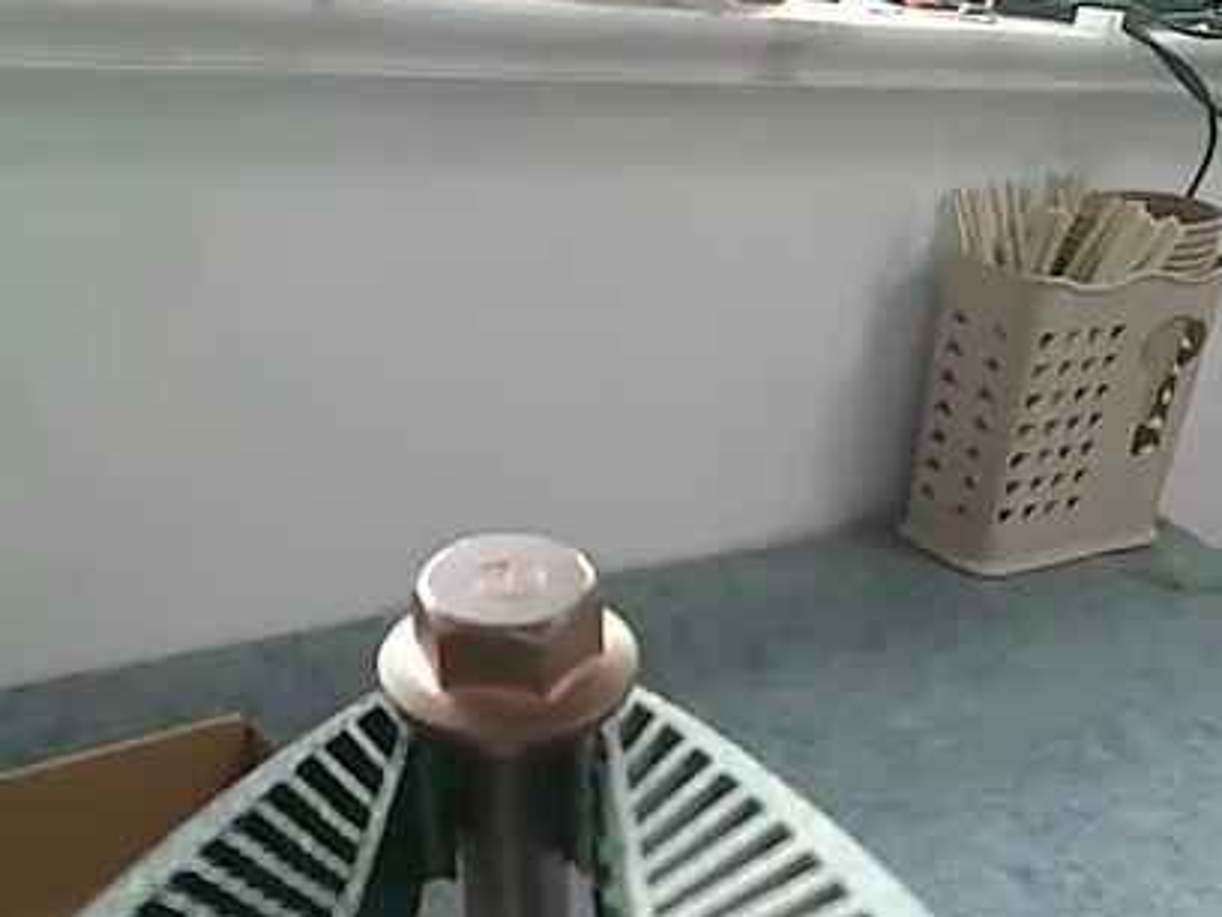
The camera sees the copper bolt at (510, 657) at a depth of 11.3 cm.
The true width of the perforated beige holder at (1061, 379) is 14.1 cm.
